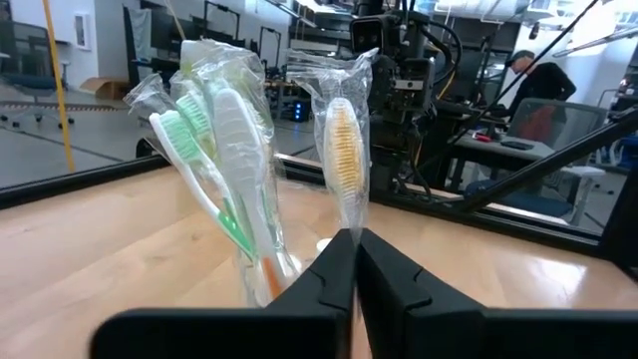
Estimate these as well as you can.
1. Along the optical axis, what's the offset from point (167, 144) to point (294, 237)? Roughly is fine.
~220 mm
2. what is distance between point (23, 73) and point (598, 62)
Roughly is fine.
~6946 mm
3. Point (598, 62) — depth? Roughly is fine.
~4011 mm
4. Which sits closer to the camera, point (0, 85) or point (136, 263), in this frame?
point (136, 263)
